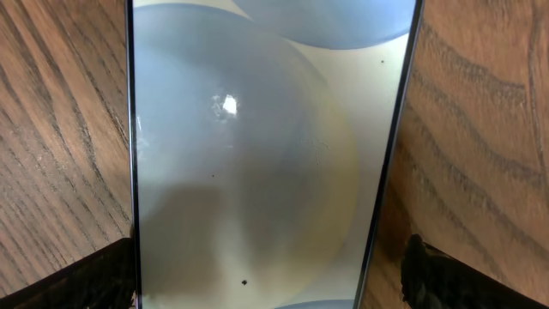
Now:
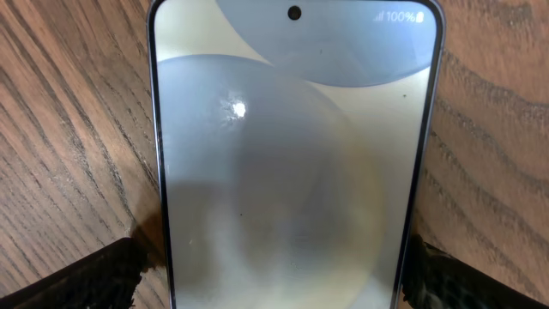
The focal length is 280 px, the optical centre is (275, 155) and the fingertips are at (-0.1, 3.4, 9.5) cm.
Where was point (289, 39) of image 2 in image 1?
out of view
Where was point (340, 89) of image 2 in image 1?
[321, 51]
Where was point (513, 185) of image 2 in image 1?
[483, 164]
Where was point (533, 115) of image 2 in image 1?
[505, 94]
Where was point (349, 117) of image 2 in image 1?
[327, 82]
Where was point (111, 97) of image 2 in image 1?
[84, 46]
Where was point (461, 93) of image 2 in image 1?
[438, 67]
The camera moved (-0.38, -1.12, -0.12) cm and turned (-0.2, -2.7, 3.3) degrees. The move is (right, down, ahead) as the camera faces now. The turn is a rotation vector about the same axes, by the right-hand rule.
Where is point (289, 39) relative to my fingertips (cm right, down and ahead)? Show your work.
In image 1: out of view, so can't triangulate
Depth: about 7.6 cm
Right of the camera = (x - centre x) * depth / focal length = (289 - 275) * 7.6 / 280 = 0.4 cm
Down from the camera = (y - centre y) * depth / focal length = (39 - 155) * 7.6 / 280 = -3.1 cm
From the fingertips = (right, down, depth) - fingertips = (0.4, -3.1, 7.6) - (-0.1, 3.4, 9.5) = (0.5, -6.5, -1.9) cm
If I closed now, would that point be between the fingertips? no
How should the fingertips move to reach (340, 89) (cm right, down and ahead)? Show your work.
In image 1: (321, 51)
Lens distortion: small
With the camera's turn undone = (321, 51) rotated by (0.2, 2.7, -3.3) degrees = (329, 46)
Disparity in y = 46 - 89 = -43 px
Pixels from centre = 46 - 155 = -109 px
Depth = (focal length * move down - pixels from centre * move ahead) / disparity = (280 * (-1.12) - (-109) * (-0.12)) / (-43) = (-313.6 - 13.08) / (-43) = -326.68 / (-43) = 7.6 cm
Right of the camera = (x - centre x) * depth / focal length = (340 - 275) * 7.6 / 280 = 1.8 cm
Down from the camera = (y - centre y) * depth / focal length = (89 - 155) * 7.6 / 280 = -1.8 cm
From the fingertips = (right, down, depth) - fingertips = (1.8, -1.8, 7.6) - (-0.1, 3.4, 9.5) = (1.9, -5.2, -1.9) cm
If I closed now, would that point be between the fingertips? no
